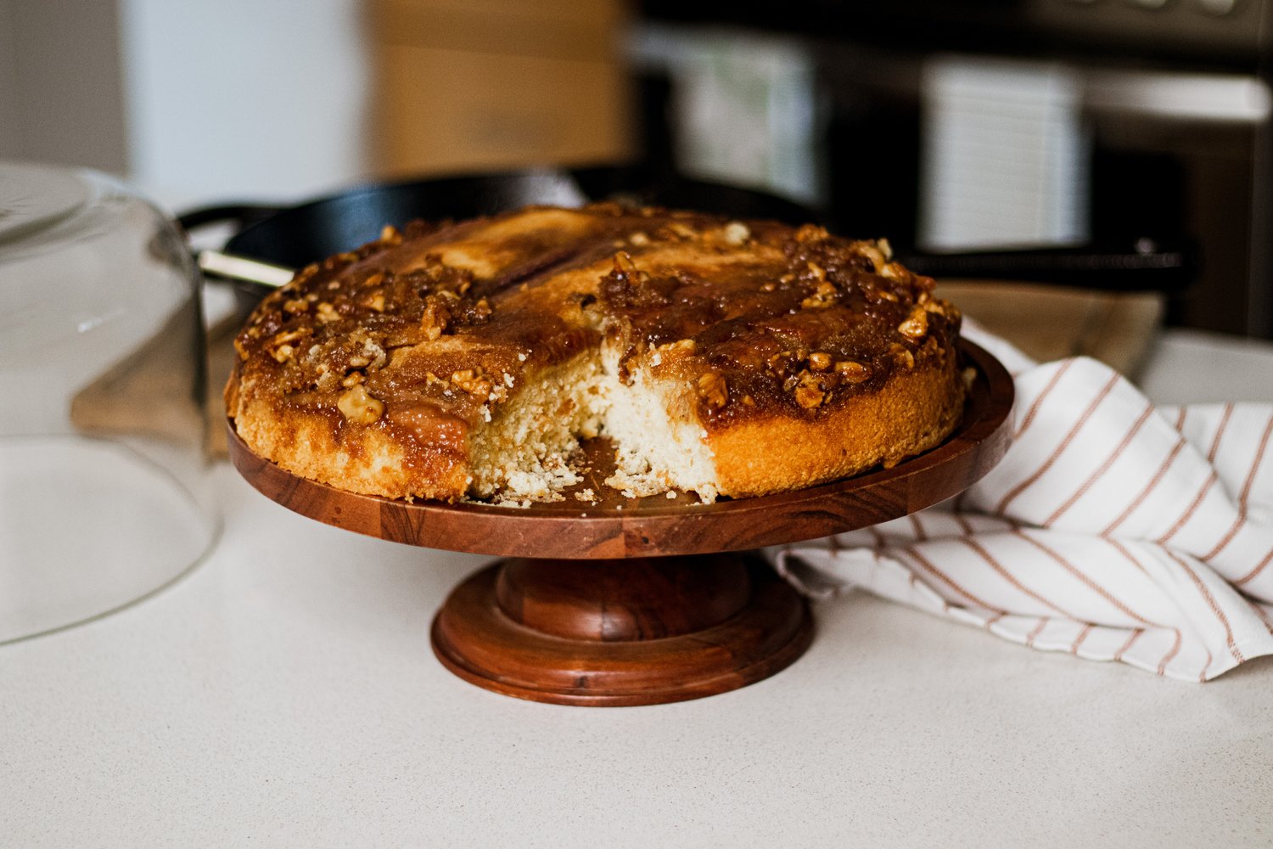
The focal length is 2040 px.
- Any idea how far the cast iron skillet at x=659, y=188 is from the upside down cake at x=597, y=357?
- 36.3cm
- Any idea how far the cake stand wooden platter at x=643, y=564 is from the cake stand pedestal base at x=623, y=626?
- 2.2cm
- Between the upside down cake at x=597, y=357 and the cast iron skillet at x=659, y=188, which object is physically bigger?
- the cast iron skillet
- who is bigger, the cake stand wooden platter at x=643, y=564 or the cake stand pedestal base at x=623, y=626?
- the cake stand wooden platter
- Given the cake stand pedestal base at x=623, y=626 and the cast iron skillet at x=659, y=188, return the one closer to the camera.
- the cake stand pedestal base
